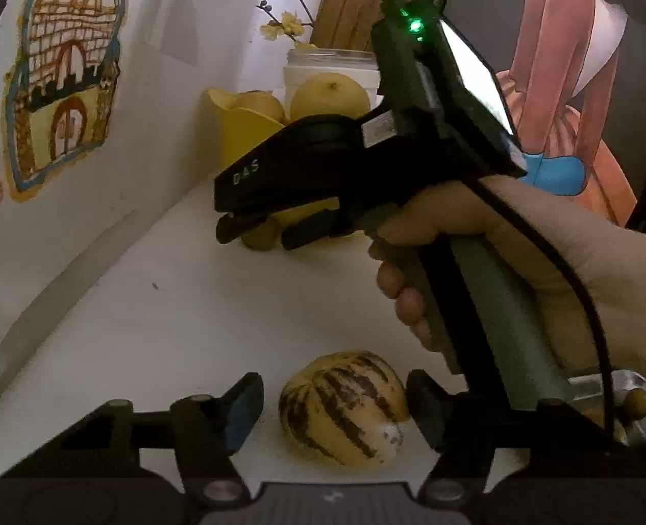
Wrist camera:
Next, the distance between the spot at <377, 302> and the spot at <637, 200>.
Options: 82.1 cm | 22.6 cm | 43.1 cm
82.1 cm
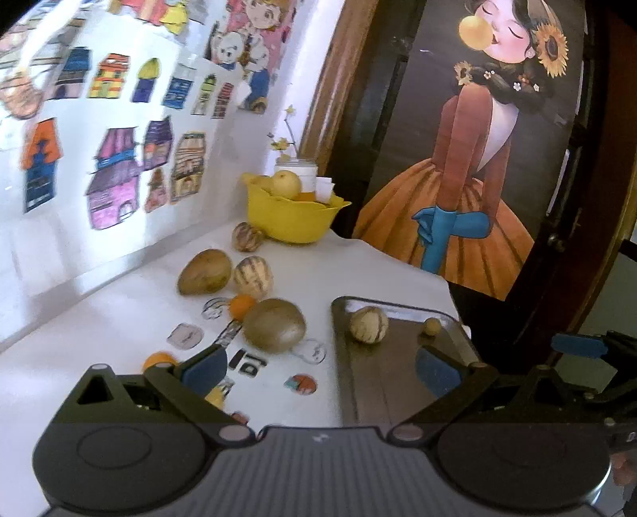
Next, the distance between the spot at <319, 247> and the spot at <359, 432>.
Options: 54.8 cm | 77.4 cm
54.8 cm
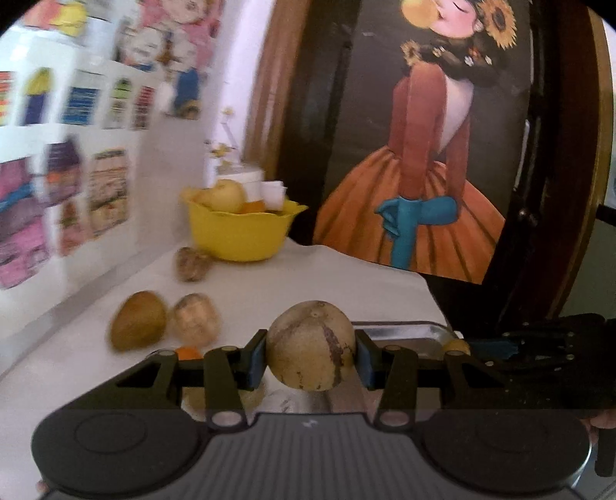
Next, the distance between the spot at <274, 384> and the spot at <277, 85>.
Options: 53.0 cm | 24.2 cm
53.0 cm
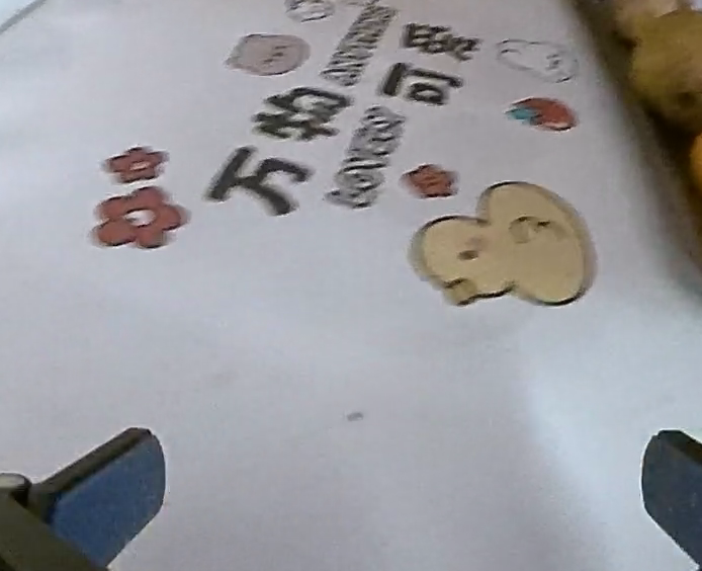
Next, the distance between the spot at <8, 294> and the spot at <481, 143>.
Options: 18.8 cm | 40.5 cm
18.8 cm
